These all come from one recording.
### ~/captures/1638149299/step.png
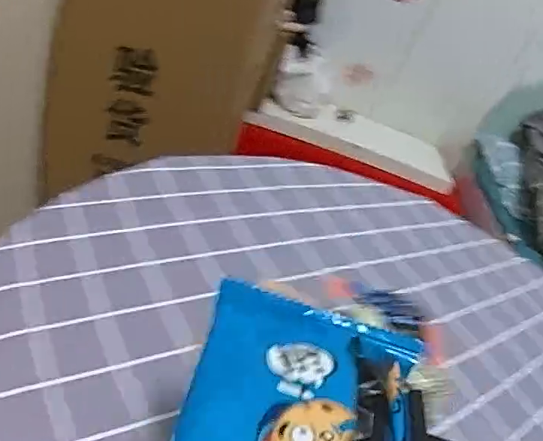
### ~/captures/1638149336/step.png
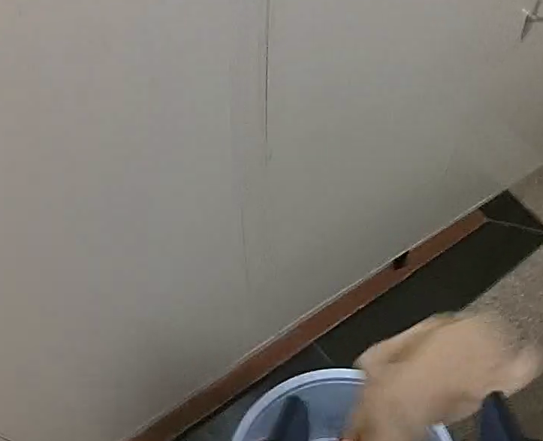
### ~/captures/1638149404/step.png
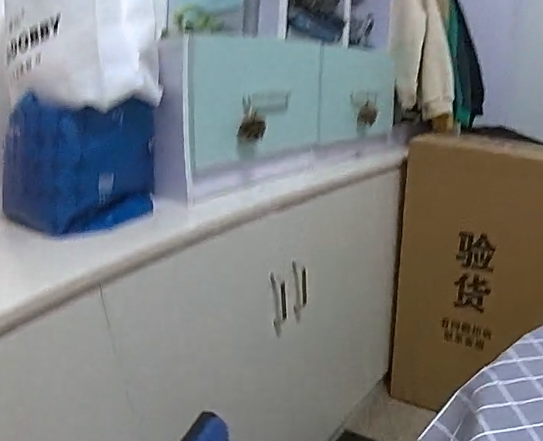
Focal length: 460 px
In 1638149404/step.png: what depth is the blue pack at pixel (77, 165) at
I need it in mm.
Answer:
671 millimetres from the camera.
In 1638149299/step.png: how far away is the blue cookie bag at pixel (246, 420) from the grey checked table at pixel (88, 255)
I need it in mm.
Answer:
I get 198 millimetres.
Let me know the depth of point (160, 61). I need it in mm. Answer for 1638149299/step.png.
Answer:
It's roughly 908 millimetres from the lens.
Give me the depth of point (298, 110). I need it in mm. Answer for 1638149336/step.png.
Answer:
Point (298, 110) sits about 383 millimetres away.
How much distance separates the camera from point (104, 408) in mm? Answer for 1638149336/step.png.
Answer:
520 millimetres or so.
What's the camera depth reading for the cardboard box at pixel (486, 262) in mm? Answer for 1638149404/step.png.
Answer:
About 1101 millimetres from the camera.
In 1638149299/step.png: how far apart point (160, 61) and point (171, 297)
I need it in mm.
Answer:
It comes to 769 millimetres.
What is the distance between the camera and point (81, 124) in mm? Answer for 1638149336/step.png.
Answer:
Somewhere near 271 millimetres.
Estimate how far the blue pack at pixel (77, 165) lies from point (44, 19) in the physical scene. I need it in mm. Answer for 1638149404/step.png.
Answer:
roughly 251 millimetres
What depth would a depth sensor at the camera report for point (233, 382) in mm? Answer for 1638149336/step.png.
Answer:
The camera is 703 millimetres from point (233, 382).
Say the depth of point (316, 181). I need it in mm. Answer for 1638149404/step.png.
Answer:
Around 944 millimetres.
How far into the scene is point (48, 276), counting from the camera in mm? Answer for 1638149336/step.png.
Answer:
334 millimetres or so.
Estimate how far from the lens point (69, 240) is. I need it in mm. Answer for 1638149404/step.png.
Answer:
Maybe 673 millimetres.
